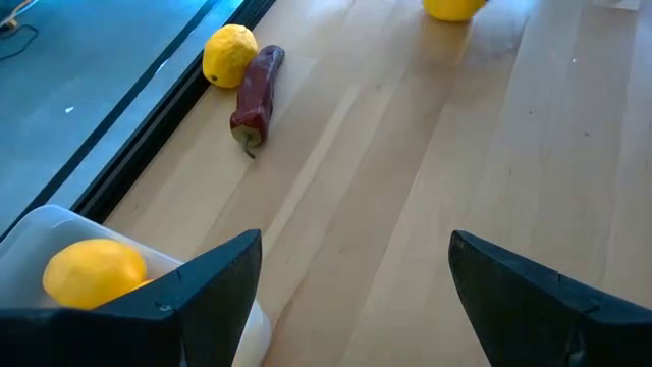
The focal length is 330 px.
Operator: Moving your eyes downward from the top of the picture, which do you hit first: the lemon at [231, 46] or the dark red chili pepper at [252, 115]?
Robot: the lemon
Operator: For someone opposite the camera, to bring the lemon at [231, 46] closer to the brighter yellow fruit at [96, 269], should I say move it to your left or right?
Robot: right
Operator: A person facing toward the camera: which side of the dark red chili pepper at [252, 115] is the brighter yellow fruit at [96, 269] on for them, left or right?
Robot: right
Operator: Suppose one were moved onto the camera's line of sight to the other, both keeping their distances. Which of the brighter yellow fruit at [96, 269] or the lemon at [231, 46] would do the blocking?
Robot: the brighter yellow fruit
